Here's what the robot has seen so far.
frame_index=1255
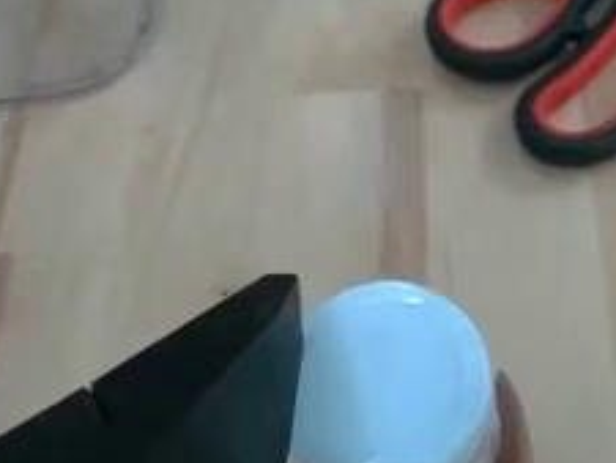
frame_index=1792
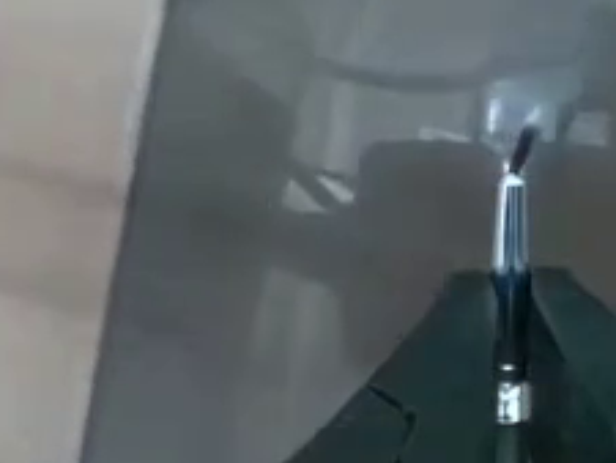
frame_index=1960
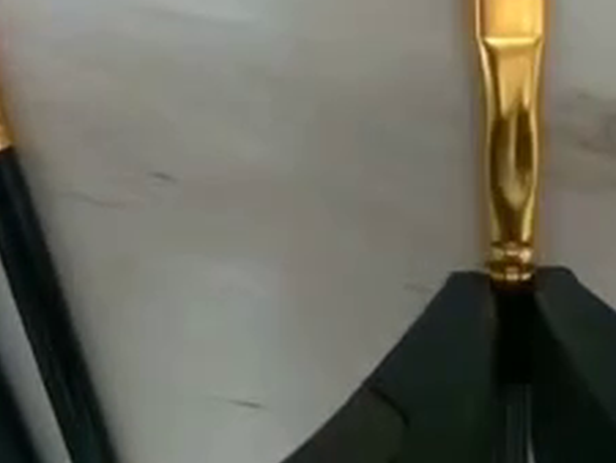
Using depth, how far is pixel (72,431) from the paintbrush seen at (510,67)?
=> Around 0.065 m, point to point.
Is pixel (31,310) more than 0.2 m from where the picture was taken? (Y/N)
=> N.
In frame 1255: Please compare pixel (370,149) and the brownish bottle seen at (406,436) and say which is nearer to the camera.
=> The brownish bottle seen at (406,436).
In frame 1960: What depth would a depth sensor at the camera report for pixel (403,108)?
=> Depth: 0.095 m.
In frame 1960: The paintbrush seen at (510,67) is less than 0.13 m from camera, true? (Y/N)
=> Y.
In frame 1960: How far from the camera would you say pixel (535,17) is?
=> Looks like 0.091 m.
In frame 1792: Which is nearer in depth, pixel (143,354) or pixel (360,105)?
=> Pixel (360,105) sits closer.
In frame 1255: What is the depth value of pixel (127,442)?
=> It's roughly 0.069 m from the lens.
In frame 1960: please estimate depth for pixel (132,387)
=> Close to 0.109 m.
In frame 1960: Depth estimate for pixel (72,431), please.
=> Depth: 0.110 m.
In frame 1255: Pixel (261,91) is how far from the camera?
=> 0.261 m from the camera.
